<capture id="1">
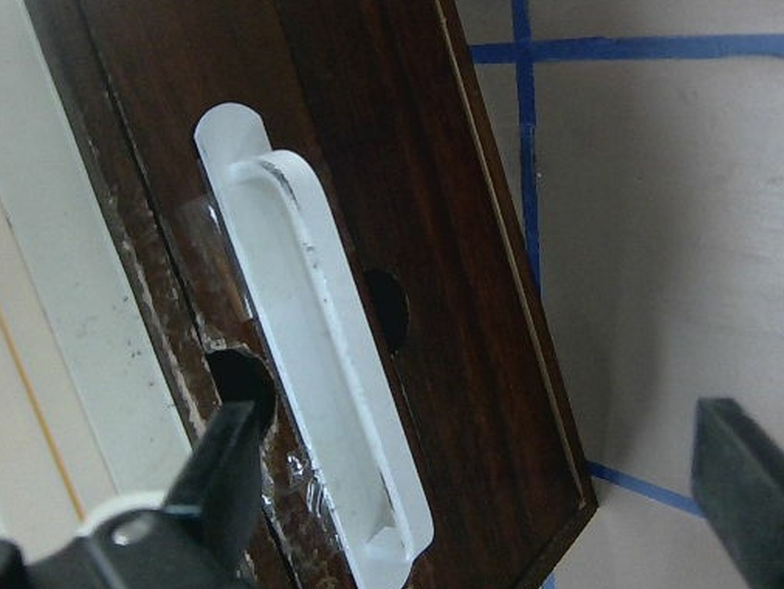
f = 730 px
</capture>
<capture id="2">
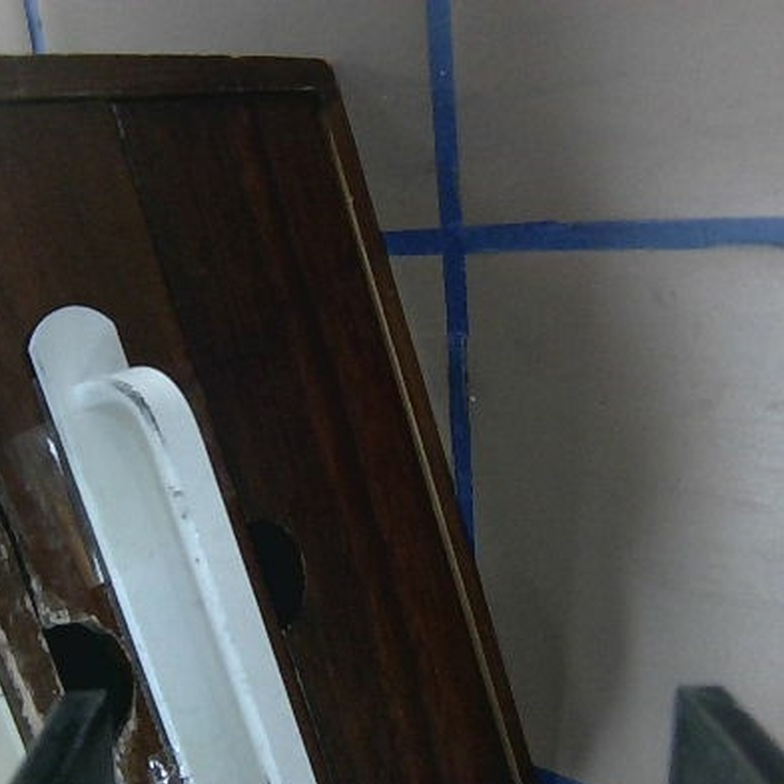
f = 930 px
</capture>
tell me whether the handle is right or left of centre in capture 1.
left
